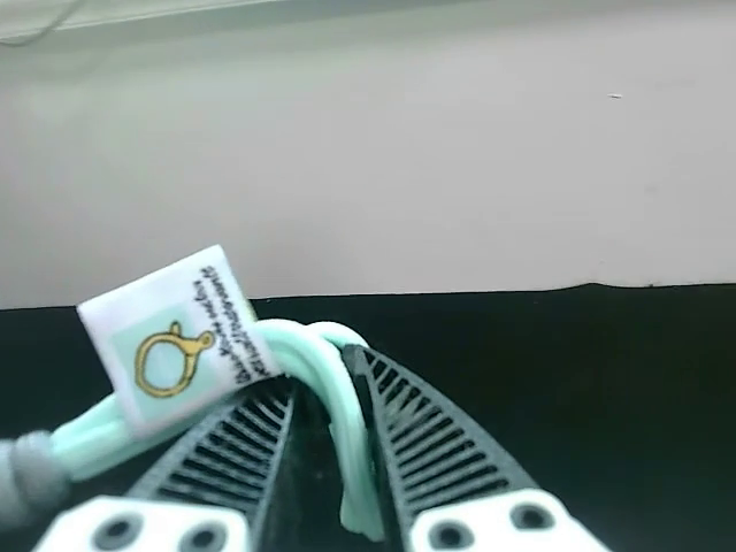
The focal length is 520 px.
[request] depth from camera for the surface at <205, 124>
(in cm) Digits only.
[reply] 39.2
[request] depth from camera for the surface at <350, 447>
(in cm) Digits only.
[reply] 11.2
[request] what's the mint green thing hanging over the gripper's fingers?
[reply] it looks like a soft, bendy cord or strap with a tag on it.
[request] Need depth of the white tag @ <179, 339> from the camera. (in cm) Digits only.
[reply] 11.3
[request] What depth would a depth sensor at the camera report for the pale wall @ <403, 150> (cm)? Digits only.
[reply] 39.9
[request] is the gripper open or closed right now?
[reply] it's mostly closed, with the fingertips close together around the cord.
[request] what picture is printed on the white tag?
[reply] it has a yellow-gold clasp with a dark outline on a pale green square.
